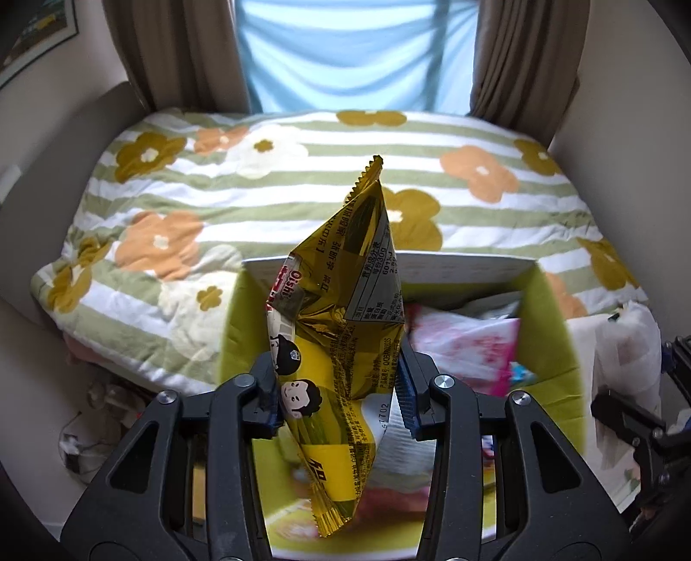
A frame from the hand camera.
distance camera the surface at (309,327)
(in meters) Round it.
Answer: roughly 0.08 meters
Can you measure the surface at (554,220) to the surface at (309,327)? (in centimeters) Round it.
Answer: roughly 93 centimeters
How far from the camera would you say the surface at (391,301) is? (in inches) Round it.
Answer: roughly 3 inches
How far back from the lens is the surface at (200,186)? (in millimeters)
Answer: roughly 722 millimeters
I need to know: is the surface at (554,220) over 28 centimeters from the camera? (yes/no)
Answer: yes
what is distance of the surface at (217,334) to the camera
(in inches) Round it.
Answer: roughly 19 inches
